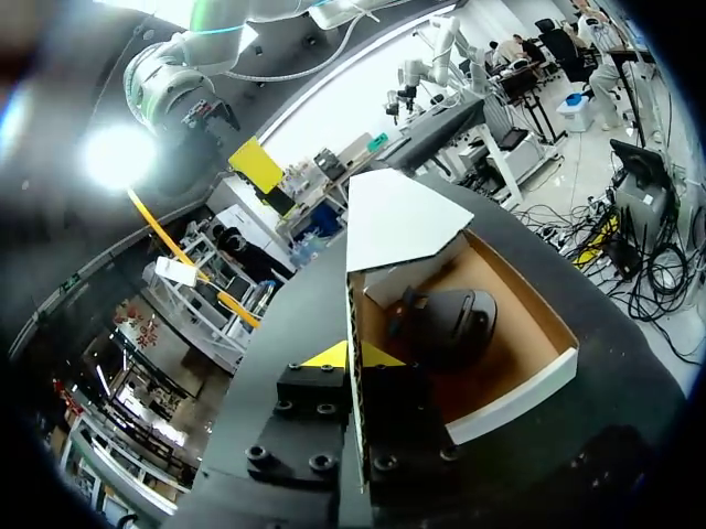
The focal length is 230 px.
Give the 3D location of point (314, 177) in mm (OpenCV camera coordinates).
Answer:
(-847, -1722, 4685)

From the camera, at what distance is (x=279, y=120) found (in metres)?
3.928

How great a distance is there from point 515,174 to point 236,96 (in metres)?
4.328

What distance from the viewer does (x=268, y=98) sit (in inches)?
140.66

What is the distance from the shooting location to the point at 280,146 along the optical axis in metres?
4.369

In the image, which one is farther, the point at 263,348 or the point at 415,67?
the point at 415,67

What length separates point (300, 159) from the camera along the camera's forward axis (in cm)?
451.4

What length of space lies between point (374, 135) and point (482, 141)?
3.026 m

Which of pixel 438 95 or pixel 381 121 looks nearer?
pixel 438 95

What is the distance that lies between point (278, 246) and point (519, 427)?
4900mm

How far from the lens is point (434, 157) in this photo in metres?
1.197

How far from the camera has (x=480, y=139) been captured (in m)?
1.698

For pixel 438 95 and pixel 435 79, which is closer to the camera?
pixel 435 79

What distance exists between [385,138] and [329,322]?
442.1 centimetres

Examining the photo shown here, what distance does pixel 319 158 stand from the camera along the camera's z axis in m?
4.228

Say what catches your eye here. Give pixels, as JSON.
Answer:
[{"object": "stand", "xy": [448, 321]}]

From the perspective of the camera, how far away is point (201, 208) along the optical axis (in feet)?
14.375

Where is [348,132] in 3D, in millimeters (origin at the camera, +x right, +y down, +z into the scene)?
(-139, -2543, 4202)
